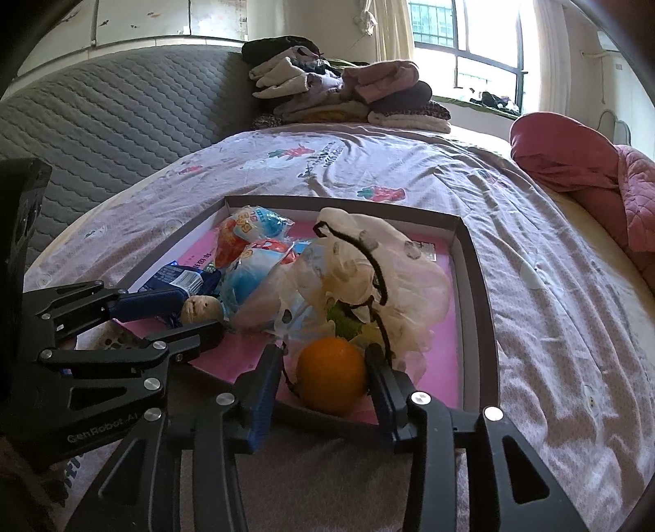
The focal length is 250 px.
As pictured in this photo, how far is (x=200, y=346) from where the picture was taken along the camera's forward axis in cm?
13.1

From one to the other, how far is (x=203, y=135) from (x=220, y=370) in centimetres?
109.2

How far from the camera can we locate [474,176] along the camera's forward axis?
0.396 meters

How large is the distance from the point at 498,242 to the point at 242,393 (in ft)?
1.010

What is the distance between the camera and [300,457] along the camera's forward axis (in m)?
0.111

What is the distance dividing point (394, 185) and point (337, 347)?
34.5 centimetres

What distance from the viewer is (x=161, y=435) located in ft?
0.175

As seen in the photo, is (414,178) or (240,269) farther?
(414,178)

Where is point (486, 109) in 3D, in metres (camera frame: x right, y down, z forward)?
(1.683, -1.837, 1.713)

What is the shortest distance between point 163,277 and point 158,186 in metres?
0.457

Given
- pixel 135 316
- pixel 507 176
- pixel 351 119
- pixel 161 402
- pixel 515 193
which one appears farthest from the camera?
pixel 351 119

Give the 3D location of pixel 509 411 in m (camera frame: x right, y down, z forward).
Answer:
(0.118, 0.080, 0.113)

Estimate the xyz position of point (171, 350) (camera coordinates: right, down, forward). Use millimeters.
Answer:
(-76, 32, 106)

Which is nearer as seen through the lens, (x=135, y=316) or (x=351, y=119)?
(x=135, y=316)

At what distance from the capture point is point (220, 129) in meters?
0.925

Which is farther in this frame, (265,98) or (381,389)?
(265,98)

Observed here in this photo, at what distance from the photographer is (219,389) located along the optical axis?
0.124m

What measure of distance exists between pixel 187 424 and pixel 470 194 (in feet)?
1.492

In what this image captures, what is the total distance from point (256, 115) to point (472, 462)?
1484mm

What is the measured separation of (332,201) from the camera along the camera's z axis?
280 mm

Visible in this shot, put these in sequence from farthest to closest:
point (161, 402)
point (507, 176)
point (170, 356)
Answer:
point (507, 176)
point (170, 356)
point (161, 402)

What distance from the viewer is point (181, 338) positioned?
11.7 cm

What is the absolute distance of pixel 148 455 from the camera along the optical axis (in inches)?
1.76
